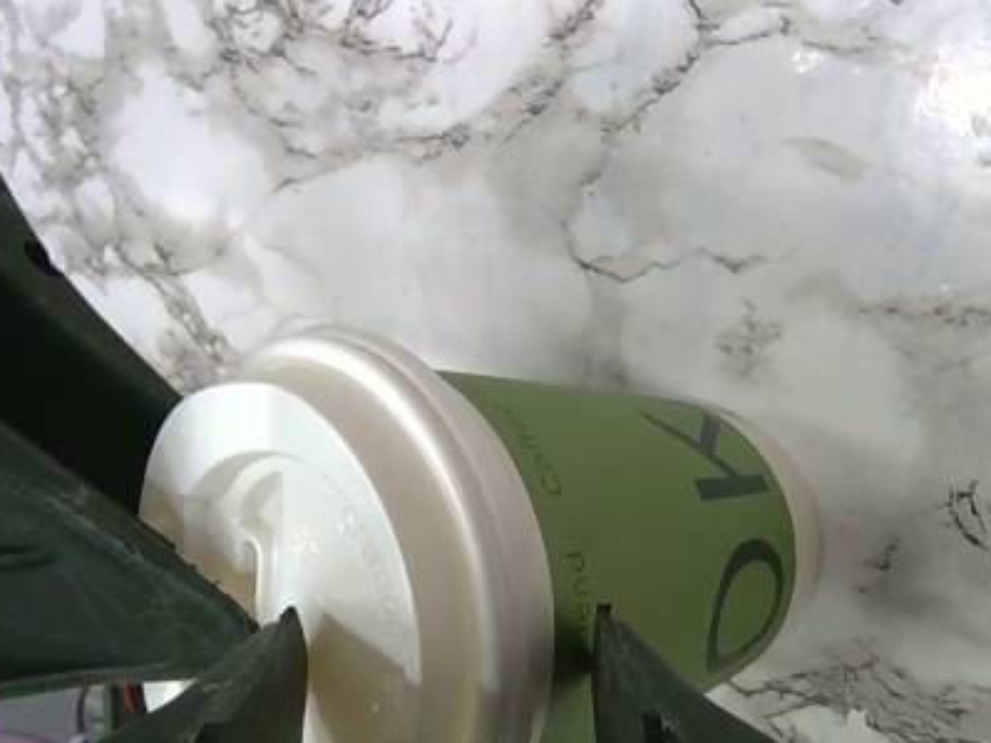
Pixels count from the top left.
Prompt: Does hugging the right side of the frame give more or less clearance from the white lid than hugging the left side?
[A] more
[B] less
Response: A

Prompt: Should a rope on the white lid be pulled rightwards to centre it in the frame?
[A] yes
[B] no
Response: A

